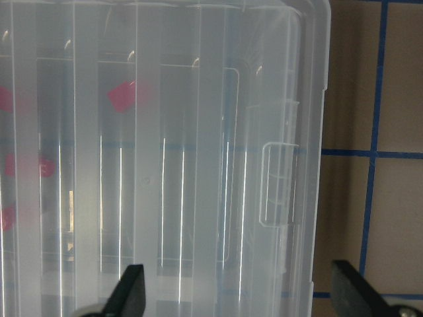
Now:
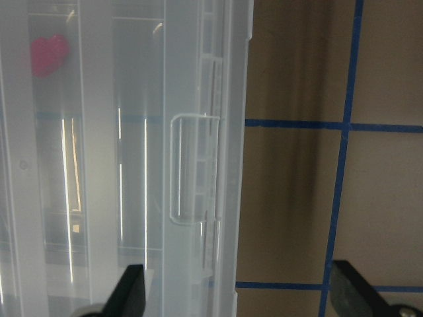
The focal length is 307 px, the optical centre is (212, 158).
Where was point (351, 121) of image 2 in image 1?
[377, 150]
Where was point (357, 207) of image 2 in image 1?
[385, 223]
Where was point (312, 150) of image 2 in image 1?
[346, 174]
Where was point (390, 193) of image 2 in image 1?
[412, 210]
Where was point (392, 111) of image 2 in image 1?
[411, 142]
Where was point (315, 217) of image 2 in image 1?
[349, 232]
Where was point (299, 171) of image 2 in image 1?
[335, 191]
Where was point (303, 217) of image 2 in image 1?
[339, 232]
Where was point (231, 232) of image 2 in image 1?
[309, 233]
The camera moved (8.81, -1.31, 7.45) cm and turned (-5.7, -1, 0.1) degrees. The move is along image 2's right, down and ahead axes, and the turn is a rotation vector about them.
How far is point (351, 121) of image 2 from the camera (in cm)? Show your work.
Match in image 1: (377, 150)
Lens distortion: small
Corrected for the turn = (377, 150) rotated by (5.7, 1, -0.1) degrees = (385, 119)
Disparity in x = 385 - 351 = 34 px
Pixels from centre = 385 - 212 = 173 px
Depth = (focal length * move right - pixels from centre * move ahead) / disparity = (307 * 8.81 - 173 * 7.45) / 34 = (2704.67 - 1288.85) / 34 = 1415.82 / 34 = 41.6 cm
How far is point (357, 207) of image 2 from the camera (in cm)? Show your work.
Match in image 1: (385, 223)
Lens distortion: small
Corrected for the turn = (385, 223) rotated by (5.7, 1, -0.1) degrees = (389, 192)
Disparity in x = 389 - 357 = 32 px
Pixels from centre = 389 - 212 = 177 px
Depth = (focal length * move right - pixels from centre * move ahead) / disparity = (307 * 8.81 - 177 * 7.45) / 32 = (2704.67 - 1318.65) / 32 = 1386.02 / 32 = 43.3 cm
